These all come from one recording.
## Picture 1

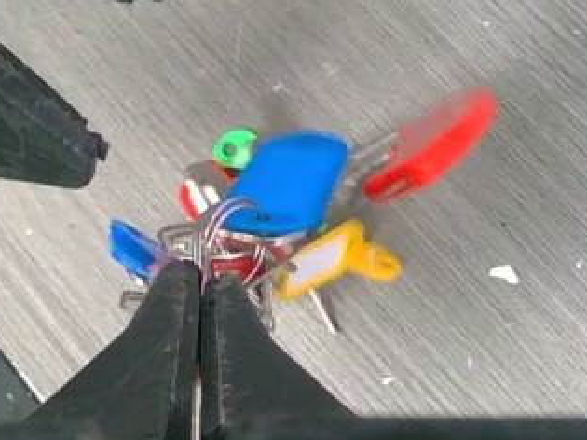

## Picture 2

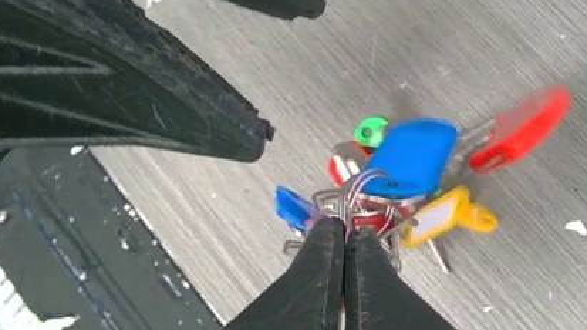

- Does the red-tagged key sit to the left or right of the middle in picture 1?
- right
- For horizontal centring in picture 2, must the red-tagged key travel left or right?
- left
